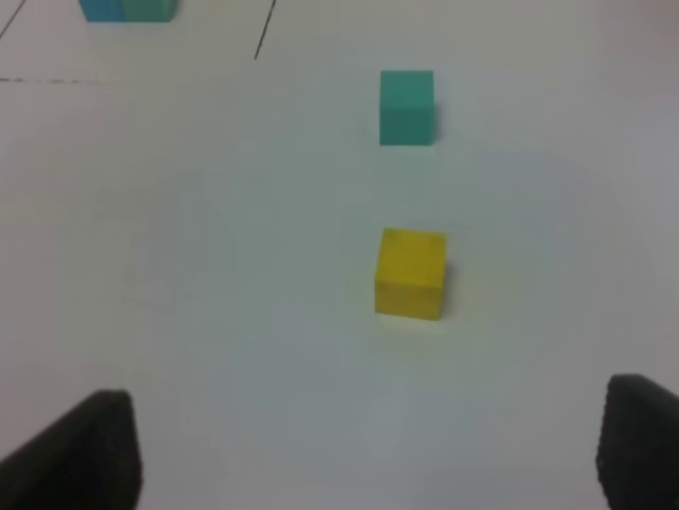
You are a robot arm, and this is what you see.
- depth reading for pixel (539,381): 36.2cm
- line length the yellow cube located at (411,272) to the teal-green cube located at (405,105): 14.7cm
- sensor-to-yellow cube located at (411,272) distance: 37.0cm
